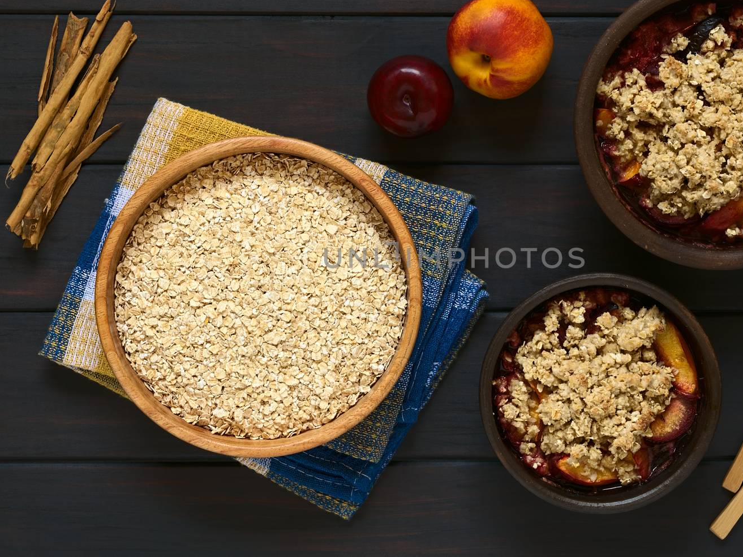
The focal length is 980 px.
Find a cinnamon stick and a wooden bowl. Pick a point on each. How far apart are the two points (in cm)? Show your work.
Cinnamon stick: pixel (74, 124), depth ≈ 67.2 cm
Wooden bowl: pixel (116, 254), depth ≈ 61.0 cm
Difference in the image plane ≈ 10.2 cm
Depth difference = 67.2 - 61.0 = 6.2 cm
Total distance = √(difference in the image plane² + depth difference²) = √(10.2² + 6.2²) = 11.9 cm
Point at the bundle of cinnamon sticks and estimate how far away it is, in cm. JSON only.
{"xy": [65, 117], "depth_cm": 67.6}
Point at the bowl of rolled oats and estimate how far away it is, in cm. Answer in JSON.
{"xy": [257, 297], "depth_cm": 61.3}
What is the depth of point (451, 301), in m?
0.67
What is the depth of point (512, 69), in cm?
63.3
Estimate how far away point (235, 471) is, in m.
0.70
